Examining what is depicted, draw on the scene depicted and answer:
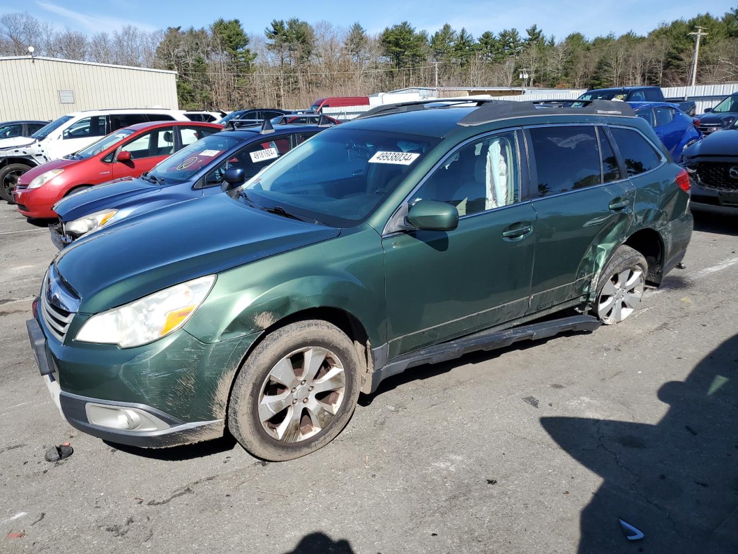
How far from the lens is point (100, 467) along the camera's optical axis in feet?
10.1

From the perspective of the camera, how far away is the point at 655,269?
5078 millimetres

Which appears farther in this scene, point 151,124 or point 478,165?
point 151,124

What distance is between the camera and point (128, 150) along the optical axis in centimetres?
952

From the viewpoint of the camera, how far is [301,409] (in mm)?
3070

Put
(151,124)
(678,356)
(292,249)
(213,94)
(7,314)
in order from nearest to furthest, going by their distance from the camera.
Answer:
(292,249), (678,356), (7,314), (151,124), (213,94)

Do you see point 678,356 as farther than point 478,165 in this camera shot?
Yes

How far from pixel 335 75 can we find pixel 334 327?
59938 mm

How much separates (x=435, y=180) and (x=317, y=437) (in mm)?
1652

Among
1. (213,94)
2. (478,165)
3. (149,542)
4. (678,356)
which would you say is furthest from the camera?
(213,94)

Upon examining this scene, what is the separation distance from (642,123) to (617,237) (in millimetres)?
1171

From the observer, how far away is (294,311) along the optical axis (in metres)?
2.88

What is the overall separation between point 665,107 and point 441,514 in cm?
1337

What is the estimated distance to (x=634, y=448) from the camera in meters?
3.25

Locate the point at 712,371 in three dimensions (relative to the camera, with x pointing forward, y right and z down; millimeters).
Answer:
(4164, 2500, 686)

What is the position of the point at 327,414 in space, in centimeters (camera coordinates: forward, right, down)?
(318, -23, 76)

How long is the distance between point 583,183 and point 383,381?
2.08 meters

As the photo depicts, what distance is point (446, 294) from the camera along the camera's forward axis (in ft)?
11.4

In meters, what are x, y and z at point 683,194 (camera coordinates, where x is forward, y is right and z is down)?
(5.04, 2.77, -0.73)

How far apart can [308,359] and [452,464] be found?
968mm

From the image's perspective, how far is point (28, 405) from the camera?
3719 mm

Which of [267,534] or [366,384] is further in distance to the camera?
[366,384]

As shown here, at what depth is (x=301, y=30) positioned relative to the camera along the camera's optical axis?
64938 mm
